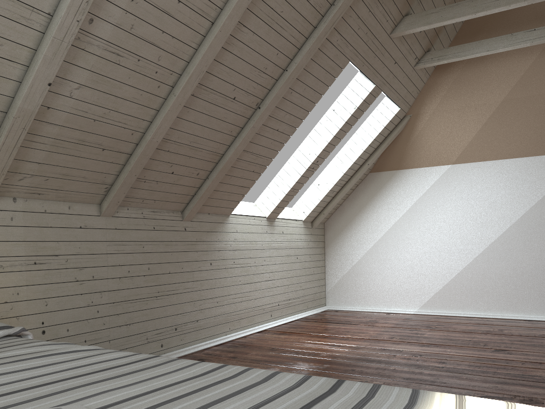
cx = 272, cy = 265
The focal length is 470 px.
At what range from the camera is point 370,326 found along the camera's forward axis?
11.8ft

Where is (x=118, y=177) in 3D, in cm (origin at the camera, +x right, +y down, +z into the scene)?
(-72, -41, 220)

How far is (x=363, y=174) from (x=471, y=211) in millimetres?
985

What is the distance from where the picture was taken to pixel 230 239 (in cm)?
322

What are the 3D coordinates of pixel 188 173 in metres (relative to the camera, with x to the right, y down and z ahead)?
(-0.46, -0.50, 2.54)

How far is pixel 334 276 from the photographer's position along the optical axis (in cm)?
458

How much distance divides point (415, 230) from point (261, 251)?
150 centimetres

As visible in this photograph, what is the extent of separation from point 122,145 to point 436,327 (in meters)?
2.57

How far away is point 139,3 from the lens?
162 cm

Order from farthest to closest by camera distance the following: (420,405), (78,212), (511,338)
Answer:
(511,338)
(78,212)
(420,405)

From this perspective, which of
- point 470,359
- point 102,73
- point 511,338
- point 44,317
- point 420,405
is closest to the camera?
point 420,405

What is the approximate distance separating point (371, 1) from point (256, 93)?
30.7 inches

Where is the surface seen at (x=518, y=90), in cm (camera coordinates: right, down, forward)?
(181, -128, 343)

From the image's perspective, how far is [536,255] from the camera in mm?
3707

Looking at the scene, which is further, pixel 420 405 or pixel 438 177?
pixel 438 177

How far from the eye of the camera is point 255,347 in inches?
116

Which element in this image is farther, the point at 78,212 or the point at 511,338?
the point at 511,338

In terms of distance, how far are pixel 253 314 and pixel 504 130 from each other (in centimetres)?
242

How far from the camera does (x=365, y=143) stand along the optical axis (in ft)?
12.7

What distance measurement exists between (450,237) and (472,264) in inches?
11.6

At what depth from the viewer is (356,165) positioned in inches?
158

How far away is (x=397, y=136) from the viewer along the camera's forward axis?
13.2 ft

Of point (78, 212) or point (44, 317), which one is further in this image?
point (78, 212)
